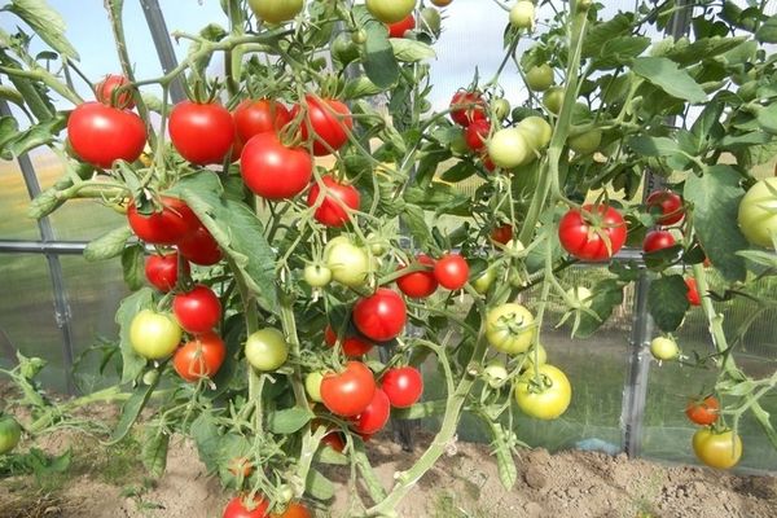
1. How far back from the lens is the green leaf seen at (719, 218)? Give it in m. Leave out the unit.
0.900
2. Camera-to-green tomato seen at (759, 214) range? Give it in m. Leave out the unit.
0.833
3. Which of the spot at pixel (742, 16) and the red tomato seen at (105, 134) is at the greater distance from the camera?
spot at pixel (742, 16)
